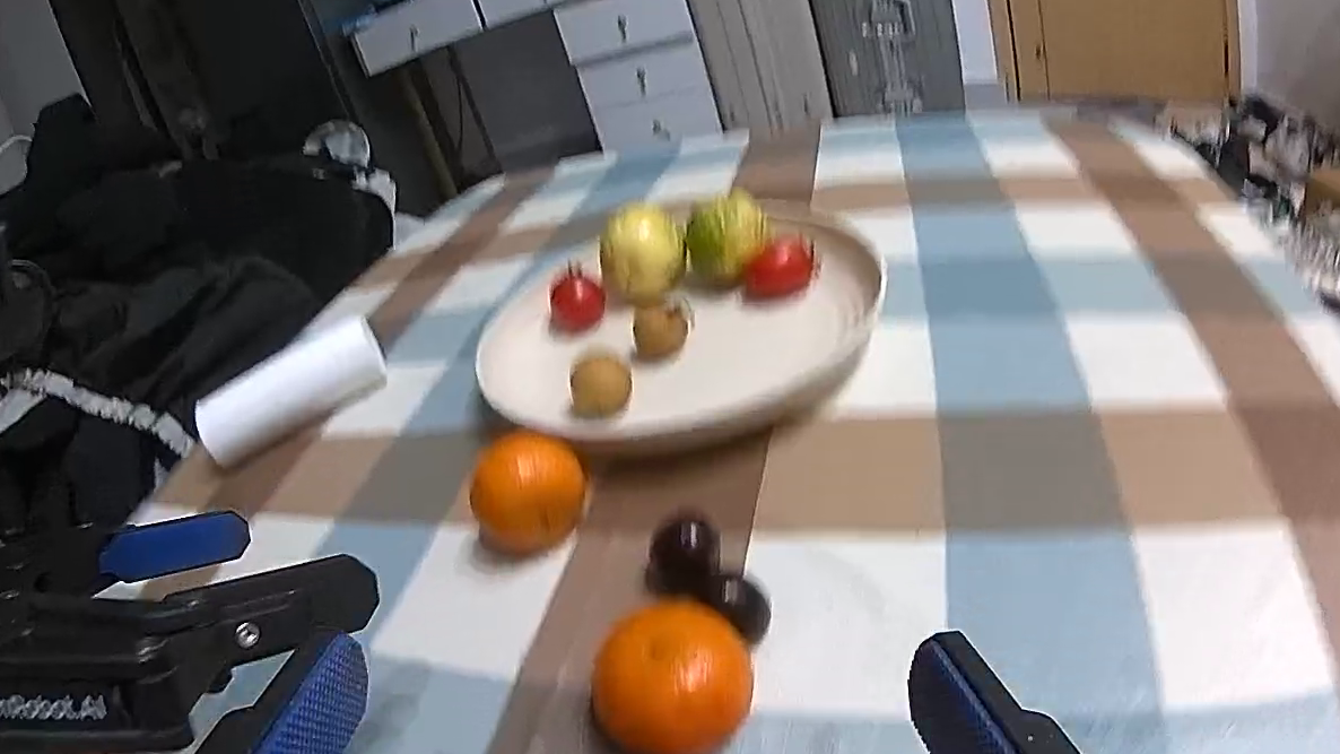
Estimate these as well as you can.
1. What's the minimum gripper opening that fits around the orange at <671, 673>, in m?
The true width of the orange at <671, 673> is 0.042 m.
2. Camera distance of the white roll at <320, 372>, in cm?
The white roll at <320, 372> sits 37.6 cm from the camera.
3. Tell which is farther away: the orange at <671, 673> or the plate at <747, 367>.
Between the plate at <747, 367> and the orange at <671, 673>, the one that lies farther from the camera is the plate.
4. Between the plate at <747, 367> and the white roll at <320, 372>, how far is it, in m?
The distance of the white roll at <320, 372> from the plate at <747, 367> is about 0.246 m.
